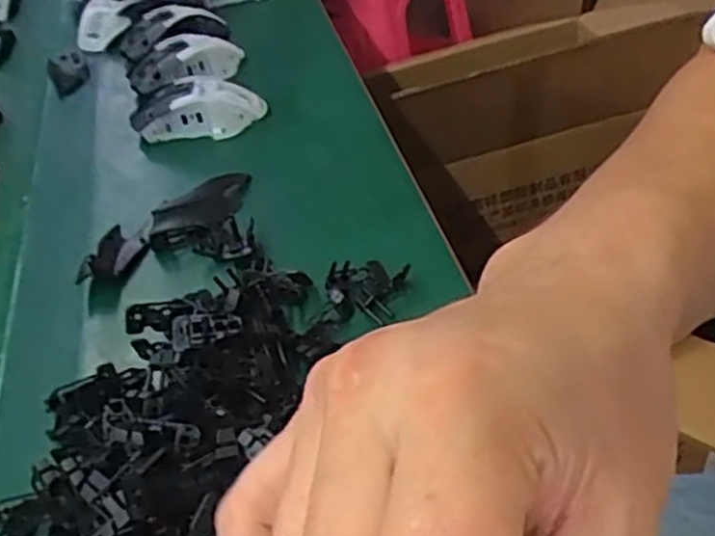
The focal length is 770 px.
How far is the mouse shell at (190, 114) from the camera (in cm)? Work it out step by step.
Edge pixels: (130, 115), (268, 106)
Physical span ≈ 12.0 cm
Span in the image = √((268 − 130)² + (115 − 106)²) = 138 px
Distance from the camera = focal length × physical span / span in the image = 770 × 12.0 / 138 = 67.0 cm
